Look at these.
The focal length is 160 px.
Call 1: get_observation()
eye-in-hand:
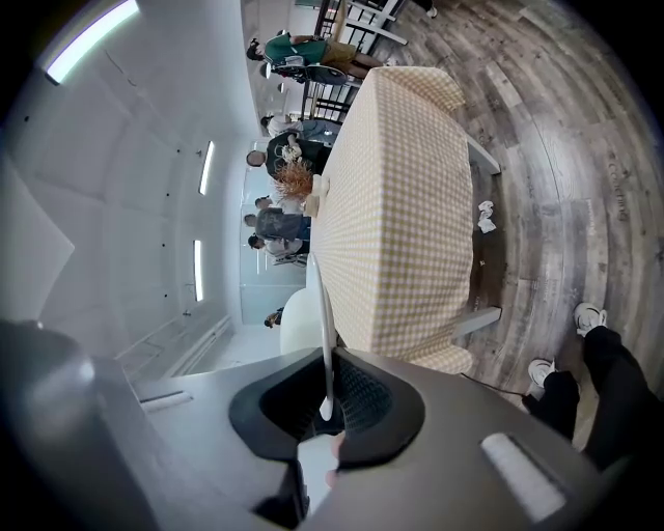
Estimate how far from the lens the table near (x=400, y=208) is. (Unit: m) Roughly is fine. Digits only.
0.3
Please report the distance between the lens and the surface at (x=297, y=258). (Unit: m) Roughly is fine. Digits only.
2.7
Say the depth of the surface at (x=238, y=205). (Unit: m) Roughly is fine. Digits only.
3.5
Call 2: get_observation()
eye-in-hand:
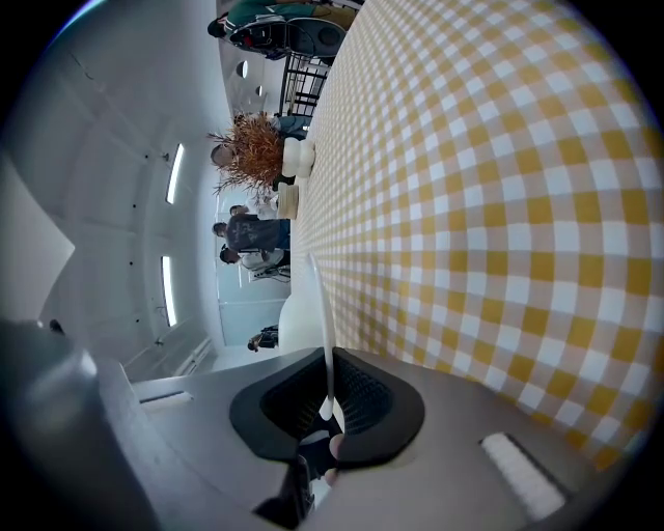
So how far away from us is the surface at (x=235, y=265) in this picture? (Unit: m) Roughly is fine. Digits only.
3.2
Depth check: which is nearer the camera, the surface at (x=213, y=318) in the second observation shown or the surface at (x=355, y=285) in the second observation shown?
surface at (x=355, y=285) in the second observation shown
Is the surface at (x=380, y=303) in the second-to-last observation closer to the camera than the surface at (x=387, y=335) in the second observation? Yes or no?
no
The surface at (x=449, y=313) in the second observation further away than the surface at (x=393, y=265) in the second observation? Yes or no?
no
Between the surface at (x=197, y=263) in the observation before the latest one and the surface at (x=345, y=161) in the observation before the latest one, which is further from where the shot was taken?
surface at (x=197, y=263) in the observation before the latest one
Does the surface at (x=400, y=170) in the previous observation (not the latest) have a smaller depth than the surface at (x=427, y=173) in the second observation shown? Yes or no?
no
